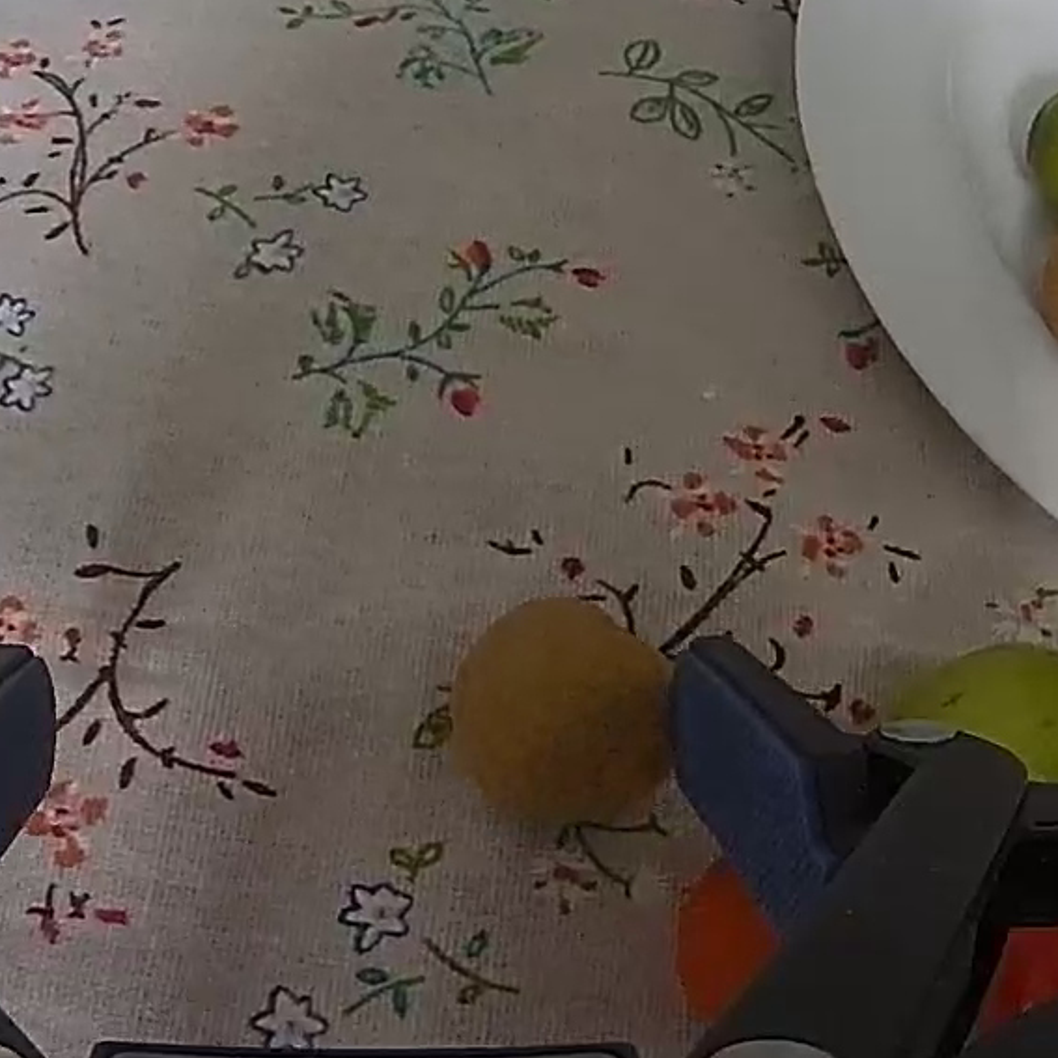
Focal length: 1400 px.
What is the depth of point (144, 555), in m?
0.20
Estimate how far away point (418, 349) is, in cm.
22.4
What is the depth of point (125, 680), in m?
0.19
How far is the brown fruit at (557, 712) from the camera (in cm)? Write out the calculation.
Real size: about 2.9 cm
Endpoints: (555, 829), (560, 598)
Apparent size = sqrt((560 - 555)^2 + (829 - 598)^2) = 231 px
Depth = focal length * real size / apparent size = 1400 * 2.9 / 231 = 17.6 cm
